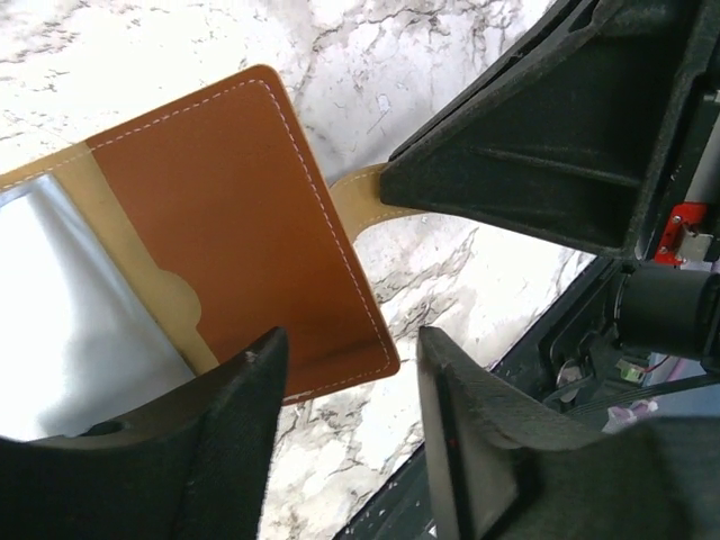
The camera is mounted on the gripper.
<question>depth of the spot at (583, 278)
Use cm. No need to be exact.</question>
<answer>34 cm</answer>
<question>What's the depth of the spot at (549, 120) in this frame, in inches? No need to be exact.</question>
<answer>5 in</answer>
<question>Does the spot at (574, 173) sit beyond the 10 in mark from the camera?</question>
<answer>no</answer>
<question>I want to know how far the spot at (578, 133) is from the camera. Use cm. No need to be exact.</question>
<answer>13 cm</answer>
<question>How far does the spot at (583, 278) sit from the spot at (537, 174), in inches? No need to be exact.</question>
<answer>9 in</answer>
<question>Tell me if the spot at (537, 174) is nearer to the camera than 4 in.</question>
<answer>no</answer>
